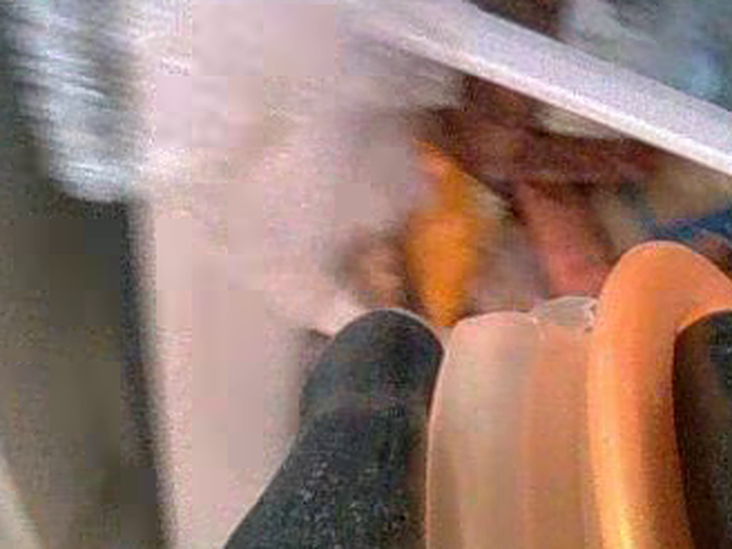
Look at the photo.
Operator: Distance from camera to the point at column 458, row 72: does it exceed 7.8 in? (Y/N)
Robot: Y
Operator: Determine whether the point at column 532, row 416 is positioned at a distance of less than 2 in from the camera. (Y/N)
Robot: N
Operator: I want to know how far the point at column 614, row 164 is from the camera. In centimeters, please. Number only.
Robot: 53.8
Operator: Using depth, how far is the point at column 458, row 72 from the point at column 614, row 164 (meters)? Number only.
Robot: 0.168
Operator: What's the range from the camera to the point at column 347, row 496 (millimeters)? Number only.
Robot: 69
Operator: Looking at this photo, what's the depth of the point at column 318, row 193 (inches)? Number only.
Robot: 17.8
